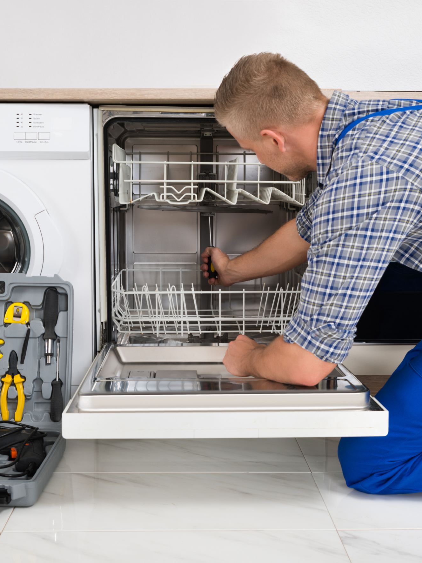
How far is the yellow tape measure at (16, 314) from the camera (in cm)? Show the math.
Opposite edges: (5, 313), (29, 313)
Real size parallel to the image plane ≈ 6.6 cm
Size in the image = 29 − 5 = 24 px
Focal length ≈ 560 px
Depth = focal length × real size / size in the image = 560 × 6.6 / 24 = 154.0 cm
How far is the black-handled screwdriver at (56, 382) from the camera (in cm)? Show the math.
Opposite edges: (59, 337), (54, 422)
Real size parallel to the image plane ≈ 22.0 cm
Size in the image = √((59 − 54)² + (422 − 337)²) = 85 px
Depth = focal length × real size / size in the image = 560 × 22.0 / 85 = 144.9 cm
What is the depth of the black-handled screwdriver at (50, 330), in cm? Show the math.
Opposite edges: (49, 287), (50, 363)
Real size parallel to the image plane ≈ 20.1 cm
Size in the image = √((50 − 49)² + (363 − 287)²) = 76 px
Depth = focal length × real size / size in the image = 560 × 20.1 / 76 = 148.1 cm
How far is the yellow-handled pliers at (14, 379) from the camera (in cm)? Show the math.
Opposite edges: (11, 350), (8, 420)
Real size parallel to the image plane ≈ 18.4 cm
Size in the image = √((11 − 8)² + (420 − 350)²) = 70 px
Depth = focal length × real size / size in the image = 560 × 18.4 / 70 = 147.2 cm
